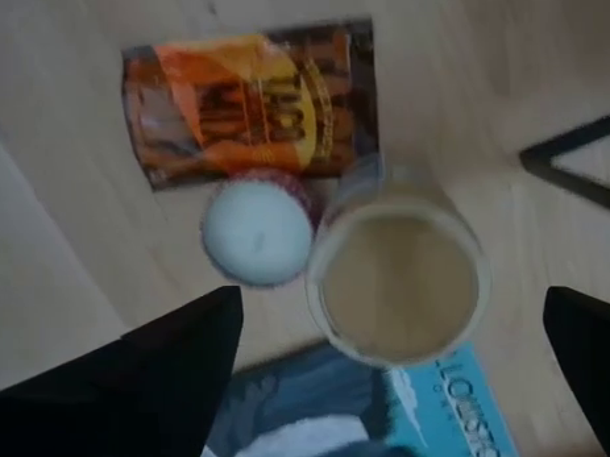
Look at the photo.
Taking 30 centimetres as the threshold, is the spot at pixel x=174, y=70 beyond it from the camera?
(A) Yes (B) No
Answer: B
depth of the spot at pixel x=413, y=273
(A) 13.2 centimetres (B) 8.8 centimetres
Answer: A
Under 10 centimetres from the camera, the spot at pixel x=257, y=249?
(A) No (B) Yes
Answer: A
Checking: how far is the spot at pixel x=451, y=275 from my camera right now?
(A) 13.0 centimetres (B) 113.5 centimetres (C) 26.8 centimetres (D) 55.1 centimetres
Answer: A
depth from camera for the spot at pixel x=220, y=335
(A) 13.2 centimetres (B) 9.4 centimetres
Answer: B
